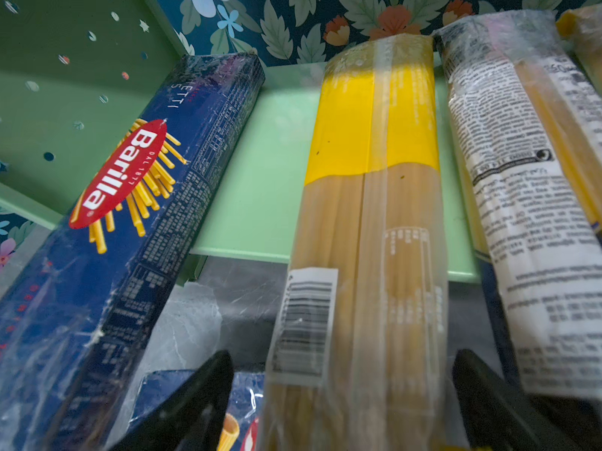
Prompt: What distance separates point (361,82) from the camera? In mm, please.
Response: 162 millimetres

Prompt: Estimate the distance between the camera and point (359,149). In mm, please.
Response: 131 millimetres

Prompt: quick q: the narrow Barilla spaghetti box at pixel (120,218) under 60 millimetres from the cam? Yes or no?
Response: No

Prompt: Please compute the straight-line distance between the narrow Barilla spaghetti box at pixel (120,218) and the white-labelled bag at pixel (541,234). In mm, please.
Response: 199 millimetres

Prompt: How much extra depth does point (483,87) have over the yellow-banded bag at pixel (366,234)? In mm, please.
Response: 26 millimetres

